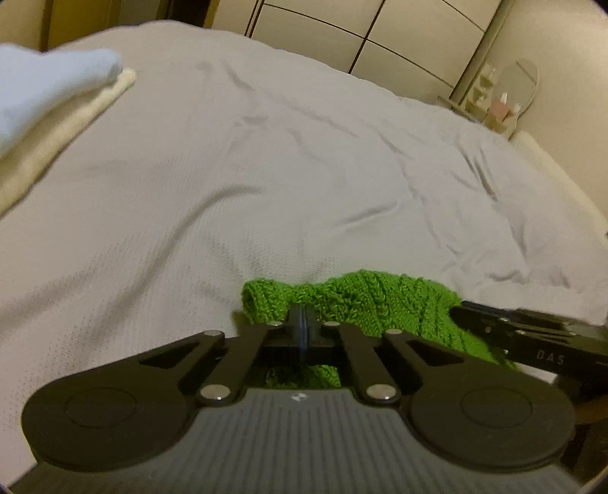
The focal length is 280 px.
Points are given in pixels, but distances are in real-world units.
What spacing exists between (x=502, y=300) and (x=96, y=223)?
1.537 feet

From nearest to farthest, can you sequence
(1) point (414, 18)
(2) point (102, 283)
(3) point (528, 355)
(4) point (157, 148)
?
(2) point (102, 283), (3) point (528, 355), (4) point (157, 148), (1) point (414, 18)

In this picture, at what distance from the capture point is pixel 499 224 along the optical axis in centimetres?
48.6

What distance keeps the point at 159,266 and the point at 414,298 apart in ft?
0.618

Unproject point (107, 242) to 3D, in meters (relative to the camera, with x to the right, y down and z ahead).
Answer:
(-0.130, 0.002, 0.157)

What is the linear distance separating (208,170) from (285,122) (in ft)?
0.611

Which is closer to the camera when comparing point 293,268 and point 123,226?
point 123,226

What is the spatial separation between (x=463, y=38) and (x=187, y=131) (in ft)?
7.530

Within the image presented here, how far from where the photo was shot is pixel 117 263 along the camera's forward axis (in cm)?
14.9

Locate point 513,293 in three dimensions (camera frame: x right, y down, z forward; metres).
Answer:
(0.331, 0.084, 0.337)

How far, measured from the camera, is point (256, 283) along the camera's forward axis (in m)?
0.164

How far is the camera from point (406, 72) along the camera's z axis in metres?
1.700

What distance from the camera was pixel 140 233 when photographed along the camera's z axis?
0.569ft

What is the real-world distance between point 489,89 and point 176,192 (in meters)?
2.239

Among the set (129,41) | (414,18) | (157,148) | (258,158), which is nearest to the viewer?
(157,148)

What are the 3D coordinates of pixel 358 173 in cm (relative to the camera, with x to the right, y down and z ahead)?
(8.1, -9.2, 37.6)

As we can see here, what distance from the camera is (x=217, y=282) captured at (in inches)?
6.91

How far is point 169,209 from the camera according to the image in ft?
0.653

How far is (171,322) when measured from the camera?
14.5cm

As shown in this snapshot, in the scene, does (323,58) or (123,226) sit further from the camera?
(323,58)

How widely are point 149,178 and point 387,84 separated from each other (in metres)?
2.066

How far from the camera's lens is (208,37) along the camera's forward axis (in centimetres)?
66.9

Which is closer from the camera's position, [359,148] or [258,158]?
[258,158]
